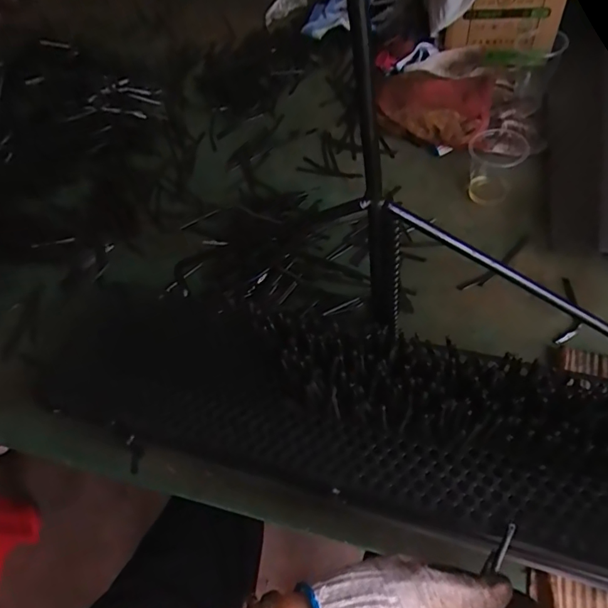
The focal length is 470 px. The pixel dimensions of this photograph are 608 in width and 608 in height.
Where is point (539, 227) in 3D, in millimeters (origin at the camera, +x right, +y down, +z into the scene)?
(283, -92, 560)

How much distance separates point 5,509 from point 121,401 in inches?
31.72

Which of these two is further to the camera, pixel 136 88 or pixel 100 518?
pixel 100 518

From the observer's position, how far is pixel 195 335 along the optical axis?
1.510 ft

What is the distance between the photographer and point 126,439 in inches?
17.11

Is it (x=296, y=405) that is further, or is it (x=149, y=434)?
(x=149, y=434)

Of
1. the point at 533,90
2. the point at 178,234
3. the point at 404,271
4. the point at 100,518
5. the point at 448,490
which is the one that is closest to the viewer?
the point at 448,490

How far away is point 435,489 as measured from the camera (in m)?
0.342

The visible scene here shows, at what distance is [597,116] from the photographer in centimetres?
56.5

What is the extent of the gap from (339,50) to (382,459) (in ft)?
2.224

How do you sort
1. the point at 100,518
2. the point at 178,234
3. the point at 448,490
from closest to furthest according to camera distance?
the point at 448,490
the point at 178,234
the point at 100,518

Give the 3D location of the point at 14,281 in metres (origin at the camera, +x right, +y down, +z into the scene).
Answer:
(-0.395, -0.030, 0.635)

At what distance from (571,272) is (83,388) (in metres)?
0.534

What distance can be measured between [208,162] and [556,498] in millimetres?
588

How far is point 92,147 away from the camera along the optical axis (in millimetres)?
709

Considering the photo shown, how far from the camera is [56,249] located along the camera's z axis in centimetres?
62.7

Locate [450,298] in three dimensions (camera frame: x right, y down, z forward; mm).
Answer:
(165, -7, 527)

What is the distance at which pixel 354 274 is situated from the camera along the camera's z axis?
1.813 feet

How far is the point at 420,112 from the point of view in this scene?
63.5 centimetres

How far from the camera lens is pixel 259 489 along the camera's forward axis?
41.4 centimetres

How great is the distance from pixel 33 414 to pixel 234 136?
461mm

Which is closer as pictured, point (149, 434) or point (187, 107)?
point (149, 434)

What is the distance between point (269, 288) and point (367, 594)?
1.142ft
